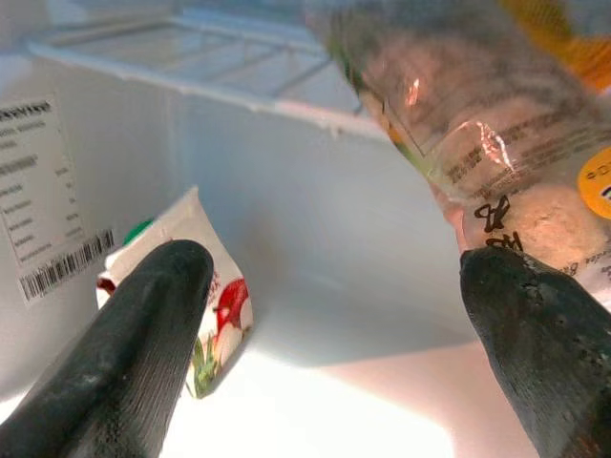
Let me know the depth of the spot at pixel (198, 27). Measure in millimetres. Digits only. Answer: 260
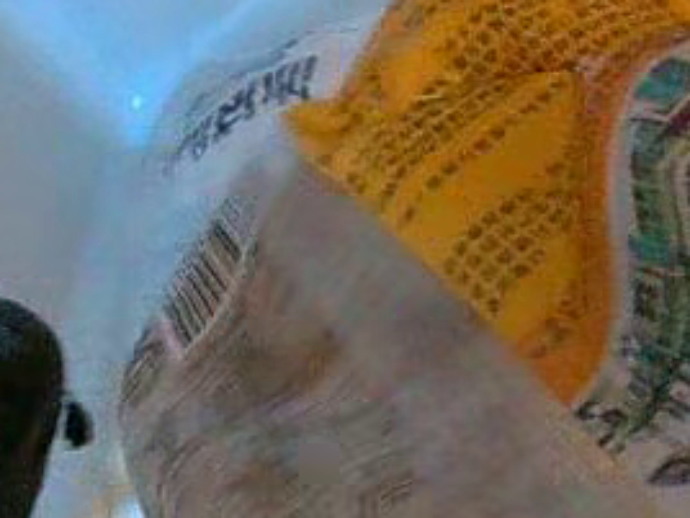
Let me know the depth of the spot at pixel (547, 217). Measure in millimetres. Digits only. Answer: 96
